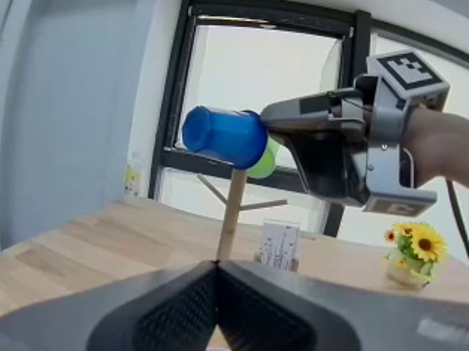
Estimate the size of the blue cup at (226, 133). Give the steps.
Actual size: about 9.4 cm
Endpoints: (185, 118), (265, 148)
Apparent size = sqrt((265 - 185)^2 + (148 - 118)^2) = 85 px
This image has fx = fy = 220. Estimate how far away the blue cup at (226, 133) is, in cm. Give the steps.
Distance from the camera = focal length * actual size / apparent size = 220 * 9.4 / 85 = 24.3 cm
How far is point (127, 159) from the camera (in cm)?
86.3
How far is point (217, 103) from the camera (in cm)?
116.7
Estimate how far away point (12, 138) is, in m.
1.04
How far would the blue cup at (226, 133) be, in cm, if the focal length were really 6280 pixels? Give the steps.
Distance from the camera = focal length * actual size / apparent size = 6280 * 9.4 / 85 = 694.5 cm
